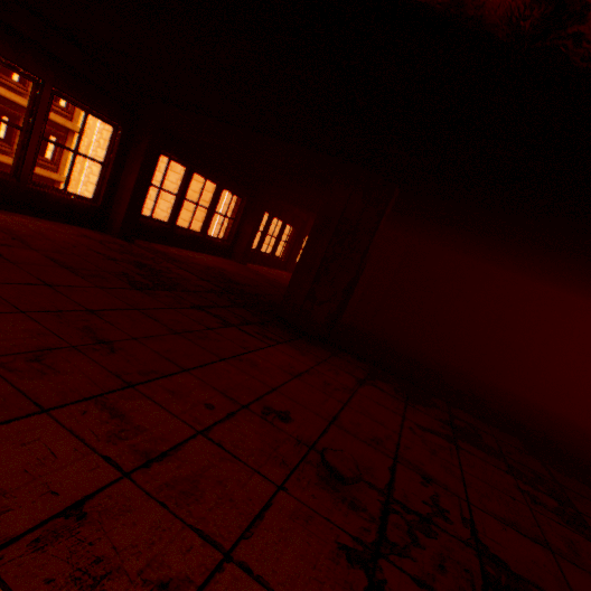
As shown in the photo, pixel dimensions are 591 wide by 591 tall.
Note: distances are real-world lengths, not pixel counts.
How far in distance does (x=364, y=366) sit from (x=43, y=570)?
4541mm

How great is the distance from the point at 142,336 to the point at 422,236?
782 centimetres

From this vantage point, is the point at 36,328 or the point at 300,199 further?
the point at 300,199

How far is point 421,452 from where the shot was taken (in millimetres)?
3073

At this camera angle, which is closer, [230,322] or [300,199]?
[230,322]

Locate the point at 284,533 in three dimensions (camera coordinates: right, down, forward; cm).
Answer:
(-5, 108, 158)

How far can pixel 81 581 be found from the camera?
1052mm

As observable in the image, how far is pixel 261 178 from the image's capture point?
10.8m

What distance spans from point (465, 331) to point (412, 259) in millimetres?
2360

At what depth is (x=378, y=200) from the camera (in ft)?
17.6

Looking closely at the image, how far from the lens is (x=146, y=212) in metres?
50.7

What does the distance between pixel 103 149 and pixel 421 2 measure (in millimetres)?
62751

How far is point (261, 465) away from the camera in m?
1.99

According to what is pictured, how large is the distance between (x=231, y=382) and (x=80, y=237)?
14.5 feet

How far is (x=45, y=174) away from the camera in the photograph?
68.7 ft

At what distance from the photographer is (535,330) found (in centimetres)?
898

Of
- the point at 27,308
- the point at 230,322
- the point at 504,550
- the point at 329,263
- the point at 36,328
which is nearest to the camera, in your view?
the point at 504,550

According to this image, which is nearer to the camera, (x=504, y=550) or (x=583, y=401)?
(x=504, y=550)

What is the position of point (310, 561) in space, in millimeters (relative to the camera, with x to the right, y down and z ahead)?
(63, 1142, 1486)

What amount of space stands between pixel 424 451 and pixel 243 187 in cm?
957

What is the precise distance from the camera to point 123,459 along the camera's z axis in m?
1.60

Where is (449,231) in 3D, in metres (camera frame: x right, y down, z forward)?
(3.04, -1.26, 7.26)

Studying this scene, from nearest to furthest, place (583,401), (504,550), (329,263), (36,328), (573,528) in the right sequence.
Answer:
(504,550), (36,328), (573,528), (329,263), (583,401)
